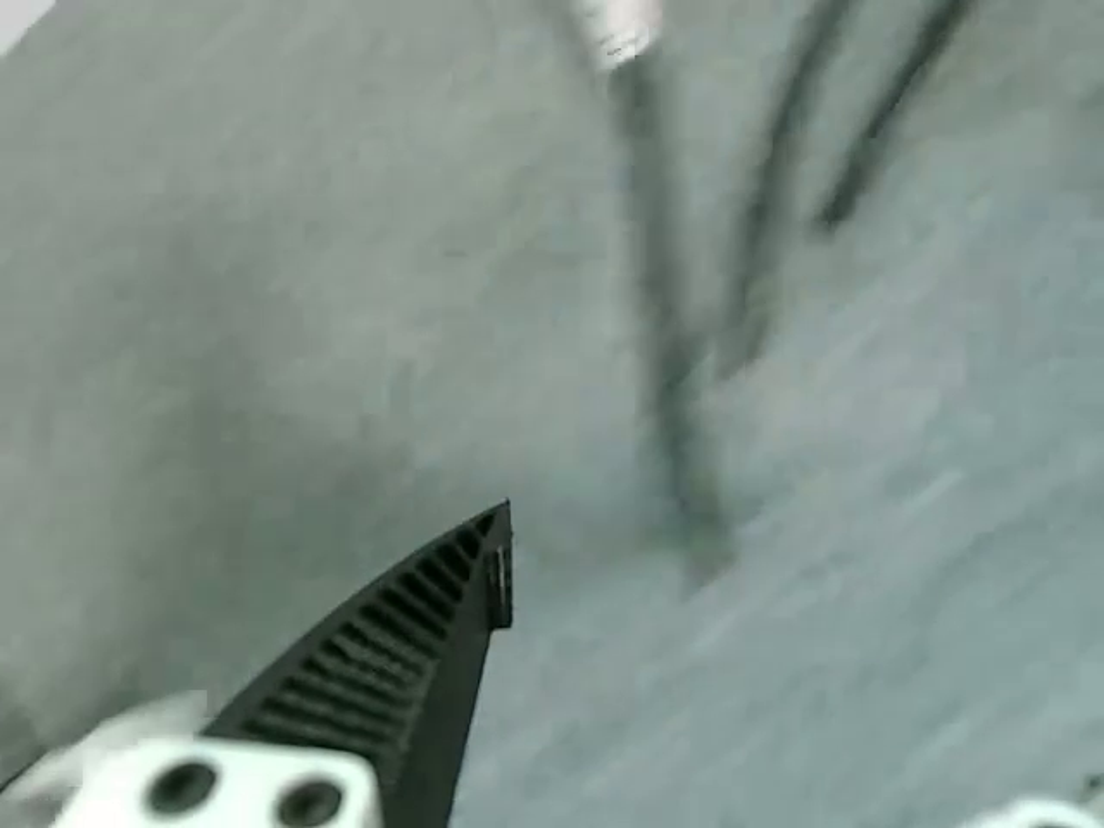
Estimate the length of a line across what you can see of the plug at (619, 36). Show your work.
Real span ≈ 1.8 cm
Edges: (587, 36), (658, 36)
Apparent span = 658 − 587 = 71 px
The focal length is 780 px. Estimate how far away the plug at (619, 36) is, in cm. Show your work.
Distance = focal length × real span ÷ apparent span = 780 × 1.8 ÷ 71 = 19.8 cm
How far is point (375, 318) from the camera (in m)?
0.222
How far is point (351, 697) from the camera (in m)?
0.089
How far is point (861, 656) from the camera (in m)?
0.180
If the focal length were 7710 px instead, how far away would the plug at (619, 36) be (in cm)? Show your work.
Distance = focal length × real span ÷ apparent span = 7710 × 1.8 ÷ 71 = 195.5 cm
